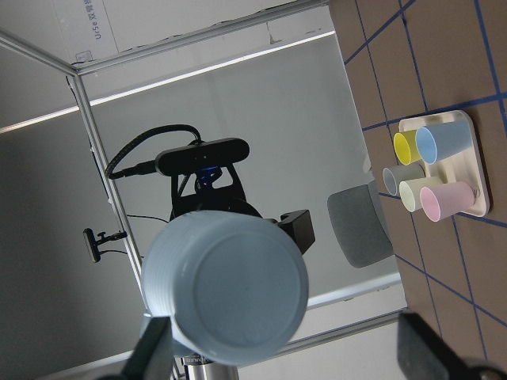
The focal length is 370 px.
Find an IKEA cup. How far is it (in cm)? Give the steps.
Position in the image: (442, 140)
Opposite edges: (440, 123), (447, 157)
Span in pixels = sqrt((447 - 440)^2 + (157 - 123)^2) = 35 px
Real span ≈ 6.5 cm
Distance from the camera = focal length * real span / span in pixels = 370 * 6.5 / 35 = 68.7 cm
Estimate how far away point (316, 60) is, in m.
2.471
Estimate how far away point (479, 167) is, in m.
0.704
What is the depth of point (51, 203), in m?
2.491
